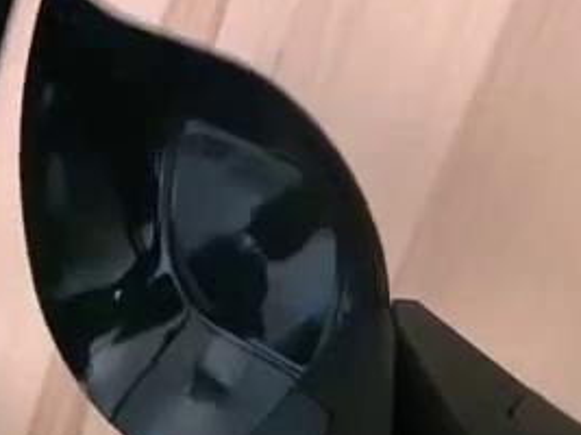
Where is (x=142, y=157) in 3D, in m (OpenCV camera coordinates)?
(-0.029, -0.012, 0.143)

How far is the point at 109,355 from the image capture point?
5.98 inches

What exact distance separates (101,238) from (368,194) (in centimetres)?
11.3

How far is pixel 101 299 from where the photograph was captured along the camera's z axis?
151 mm

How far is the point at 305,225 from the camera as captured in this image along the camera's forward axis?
5.16 inches

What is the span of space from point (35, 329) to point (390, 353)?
0.24 meters

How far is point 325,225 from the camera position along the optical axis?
129 millimetres

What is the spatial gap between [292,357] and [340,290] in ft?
0.06

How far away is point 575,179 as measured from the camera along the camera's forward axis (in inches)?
8.47

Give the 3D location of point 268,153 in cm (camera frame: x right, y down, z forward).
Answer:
(-0.4, -1.2, 13.2)

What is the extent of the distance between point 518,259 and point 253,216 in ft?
0.39

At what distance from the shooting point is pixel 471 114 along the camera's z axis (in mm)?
225

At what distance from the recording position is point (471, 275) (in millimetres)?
229

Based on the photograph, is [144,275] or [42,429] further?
[42,429]

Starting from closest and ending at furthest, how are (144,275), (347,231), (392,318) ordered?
(392,318) → (347,231) → (144,275)

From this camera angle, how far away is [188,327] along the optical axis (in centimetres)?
14.5

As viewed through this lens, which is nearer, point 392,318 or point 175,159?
point 392,318

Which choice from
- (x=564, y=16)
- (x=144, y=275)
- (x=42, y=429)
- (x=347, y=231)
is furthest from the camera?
(x=42, y=429)

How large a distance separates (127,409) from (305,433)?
0.10 m

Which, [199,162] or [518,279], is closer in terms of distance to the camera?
[199,162]

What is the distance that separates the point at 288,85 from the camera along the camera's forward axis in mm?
248

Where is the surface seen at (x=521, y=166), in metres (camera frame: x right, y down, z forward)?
(0.073, -0.016, 0.221)

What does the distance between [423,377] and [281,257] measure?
57mm
